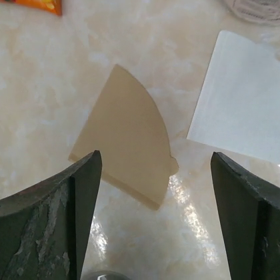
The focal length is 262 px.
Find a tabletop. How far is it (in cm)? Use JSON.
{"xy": [29, 80], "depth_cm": 30.1}
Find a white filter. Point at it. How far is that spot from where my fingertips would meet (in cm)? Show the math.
Where the fingertips would meet: at (156, 157), depth ≈ 14.9 cm
White filter: at (253, 110), depth ≈ 25.7 cm
Forward = object depth − fingertip depth = 25.7 − 14.9 = 10.8 cm
Right of the fingertips ≈ 9.3 cm
Down from the fingertips ≈ -3.2 cm
Distance = √(forward² + right² + down²) = √(10.8² + 9.3² + (-3.2)²) = 14.6 cm
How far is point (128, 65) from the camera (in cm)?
28.0
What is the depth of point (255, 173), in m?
0.257
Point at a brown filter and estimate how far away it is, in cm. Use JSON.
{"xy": [126, 136], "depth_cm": 28.0}
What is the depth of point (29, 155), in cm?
30.1
